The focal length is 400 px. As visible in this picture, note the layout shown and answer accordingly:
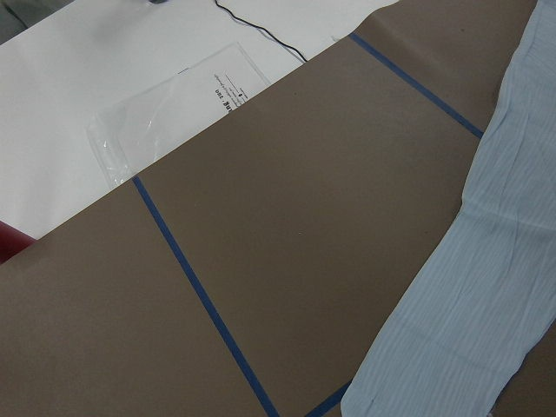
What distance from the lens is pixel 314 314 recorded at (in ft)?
1.498

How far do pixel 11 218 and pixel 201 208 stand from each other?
429mm

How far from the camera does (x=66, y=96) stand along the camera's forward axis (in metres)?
0.855

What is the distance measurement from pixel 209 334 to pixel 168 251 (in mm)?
125

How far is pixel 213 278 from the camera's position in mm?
500

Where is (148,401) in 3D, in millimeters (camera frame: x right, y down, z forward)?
(-144, 213, 449)

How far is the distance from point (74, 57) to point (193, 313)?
2.380 feet

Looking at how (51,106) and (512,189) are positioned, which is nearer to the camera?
(512,189)

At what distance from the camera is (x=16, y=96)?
0.887m

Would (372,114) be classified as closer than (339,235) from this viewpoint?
No

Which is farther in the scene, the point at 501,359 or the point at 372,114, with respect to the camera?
the point at 372,114

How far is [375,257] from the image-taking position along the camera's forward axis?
473 mm

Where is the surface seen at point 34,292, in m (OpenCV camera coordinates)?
(-0.326, 0.109, 0.538)

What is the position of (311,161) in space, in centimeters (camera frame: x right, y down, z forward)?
(4.5, -6.7, 54.8)

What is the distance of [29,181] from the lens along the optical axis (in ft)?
2.521

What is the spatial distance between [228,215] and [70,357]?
258 mm

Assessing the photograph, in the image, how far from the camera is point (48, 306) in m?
0.525

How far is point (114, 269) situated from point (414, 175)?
40.7 centimetres

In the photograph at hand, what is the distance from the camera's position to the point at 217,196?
1.808 feet

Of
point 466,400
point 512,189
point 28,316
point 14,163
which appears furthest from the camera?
point 14,163

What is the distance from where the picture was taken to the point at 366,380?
1.363 ft

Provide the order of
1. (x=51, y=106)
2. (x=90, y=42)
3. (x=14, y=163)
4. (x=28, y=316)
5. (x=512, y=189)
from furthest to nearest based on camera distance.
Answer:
(x=90, y=42)
(x=51, y=106)
(x=14, y=163)
(x=28, y=316)
(x=512, y=189)

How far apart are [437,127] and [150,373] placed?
1.538ft
